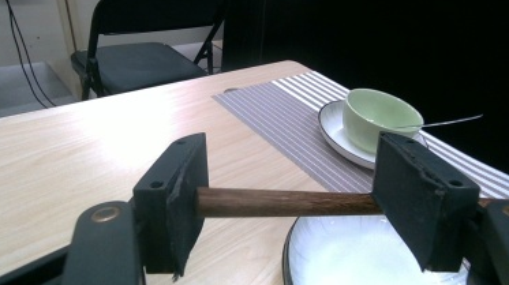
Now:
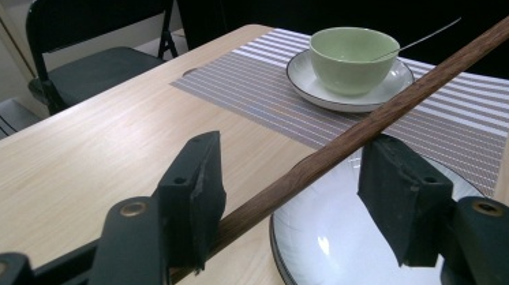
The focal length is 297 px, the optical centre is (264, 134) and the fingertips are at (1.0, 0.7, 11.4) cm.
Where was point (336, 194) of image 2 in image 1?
[342, 237]
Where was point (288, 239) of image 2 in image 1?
[296, 263]
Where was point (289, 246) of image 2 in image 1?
[297, 270]
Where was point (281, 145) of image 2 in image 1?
[300, 180]
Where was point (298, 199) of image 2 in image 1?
[309, 232]
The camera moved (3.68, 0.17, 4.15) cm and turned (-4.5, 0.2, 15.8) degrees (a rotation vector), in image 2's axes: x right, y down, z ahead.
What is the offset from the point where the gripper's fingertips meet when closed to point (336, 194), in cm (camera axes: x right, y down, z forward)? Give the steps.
In image 1: (342, 237)
Lens distortion: small
Without the rotation = (342, 237) rotated by (4.5, -0.2, -15.8) degrees = (361, 188)
Disparity in x = 361 - 336 = 25 px
Pixels from centre = 361 - 264 = 97 px
Depth = (focal length * move right - pixels from centre * move ahead) / disparity = (297 * 3.68 - 97 * 4.15) / 25 = (1092.96 - 402.55) / 25 = 690.41 / 25 = 27.6 cm
Right of the camera = (x - centre x) * depth / focal length = (336 - 264) * 27.6 / 297 = 6.7 cm
Down from the camera = (y - centre y) * depth / focal length = (194 - 134) * 27.6 / 297 = 5.6 cm
Offset = (right, down, depth) - fingertips = (6.7, 5.6, 27.6) - (1.0, 0.7, 11.4) = (5.7, 4.9, 16.2) cm
Is that point where the fingertips would close? no
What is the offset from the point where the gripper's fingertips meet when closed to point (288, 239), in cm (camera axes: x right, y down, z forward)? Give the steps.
In image 1: (296, 263)
Lens distortion: small
Without the rotation = (296, 263) rotated by (4.5, -0.2, -15.8) degrees = (324, 223)
Disparity in x = 324 - 288 = 36 px
Pixels from centre = 324 - 264 = 60 px
Depth = (focal length * move right - pixels from centre * move ahead) / disparity = (297 * 3.68 - 60 * 4.15) / 36 = (1092.96 - 249) / 36 = 843.96 / 36 = 23.4 cm
Right of the camera = (x - centre x) * depth / focal length = (288 - 264) * 23.4 / 297 = 1.9 cm
Down from the camera = (y - centre y) * depth / focal length = (239 - 134) * 23.4 / 297 = 8.3 cm
Offset = (right, down, depth) - fingertips = (1.9, 8.3, 23.4) - (1.0, 0.7, 11.4) = (0.9, 7.6, 12.0) cm
Is that point where the fingertips would close? no
